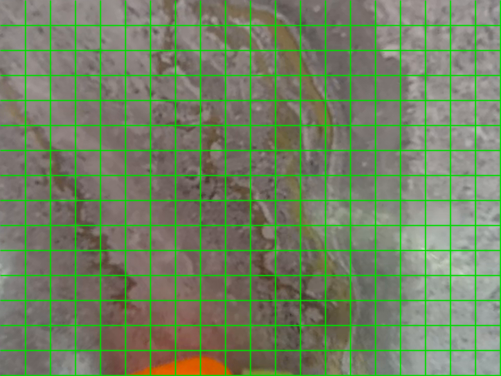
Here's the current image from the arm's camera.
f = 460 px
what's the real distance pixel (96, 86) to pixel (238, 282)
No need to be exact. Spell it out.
five centimetres
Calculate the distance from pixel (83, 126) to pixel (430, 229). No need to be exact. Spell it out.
eight centimetres
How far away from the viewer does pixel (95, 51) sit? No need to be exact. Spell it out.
eight centimetres
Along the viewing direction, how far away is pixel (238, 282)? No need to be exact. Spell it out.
ten centimetres
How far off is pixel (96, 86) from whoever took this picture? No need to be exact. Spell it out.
nine centimetres
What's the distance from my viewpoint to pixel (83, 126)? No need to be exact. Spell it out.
nine centimetres
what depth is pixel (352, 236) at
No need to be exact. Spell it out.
ten centimetres
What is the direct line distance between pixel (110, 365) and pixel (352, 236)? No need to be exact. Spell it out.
six centimetres
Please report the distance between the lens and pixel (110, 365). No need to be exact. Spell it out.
ten centimetres
